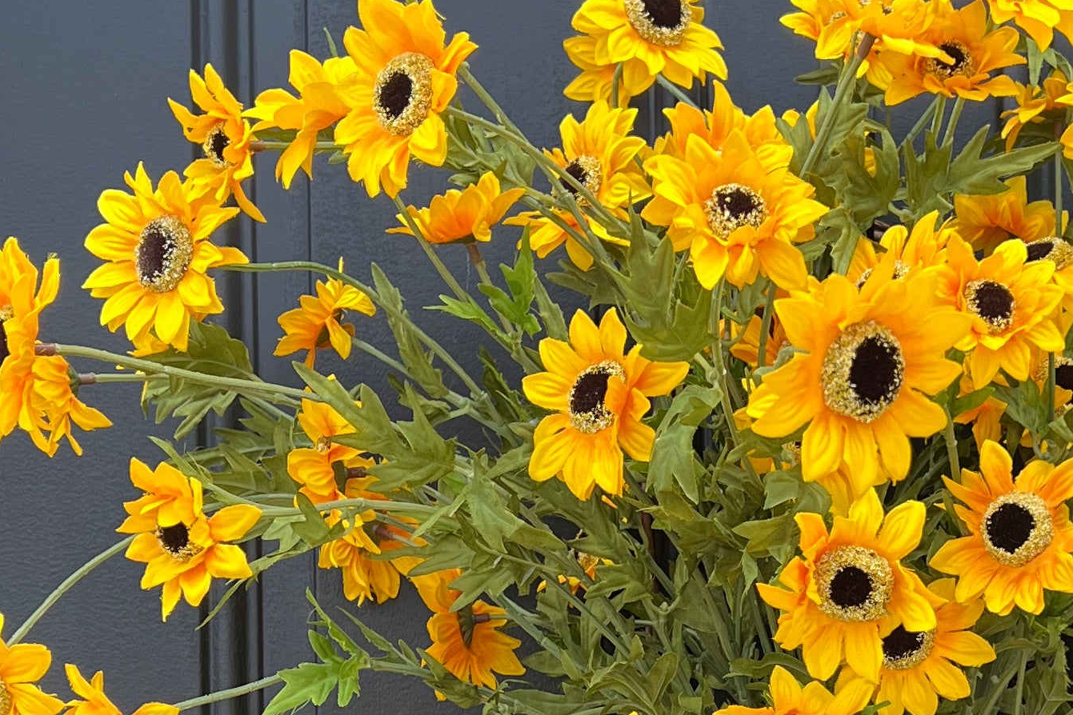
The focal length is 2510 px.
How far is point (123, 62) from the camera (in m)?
1.280
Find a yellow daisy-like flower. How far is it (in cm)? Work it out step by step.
Location: (861, 370)
Edge pixels: (809, 477), (925, 267)
Span in pixels = √((925 - 809)² + (477 - 267)²) = 240 px
True span ≈ 8.8 cm
Depth = focal length · true span / span in pixels = 2510 · 8.8 / 240 = 92.0 cm
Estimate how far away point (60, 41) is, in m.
1.281
